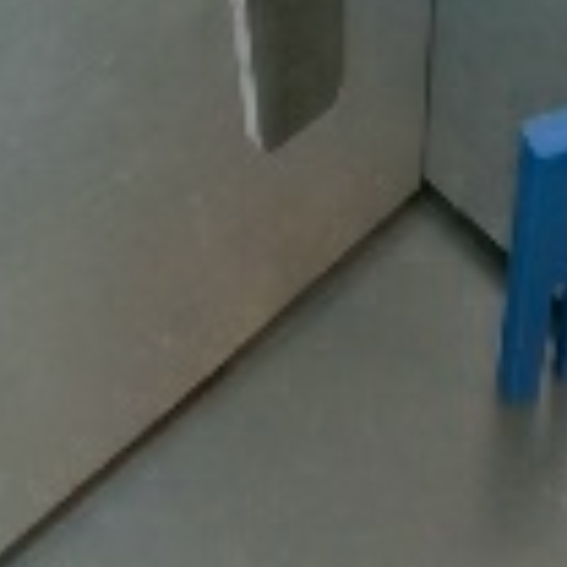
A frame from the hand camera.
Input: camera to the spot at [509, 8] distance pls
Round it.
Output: 40 cm.
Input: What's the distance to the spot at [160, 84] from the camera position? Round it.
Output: 37 cm.
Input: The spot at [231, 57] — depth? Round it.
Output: 38 cm.
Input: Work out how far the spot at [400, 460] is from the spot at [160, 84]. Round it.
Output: 15 cm.
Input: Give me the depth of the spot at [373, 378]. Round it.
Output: 36 cm.
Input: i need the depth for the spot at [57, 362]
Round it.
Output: 34 cm.
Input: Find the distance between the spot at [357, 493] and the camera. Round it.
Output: 34 cm.
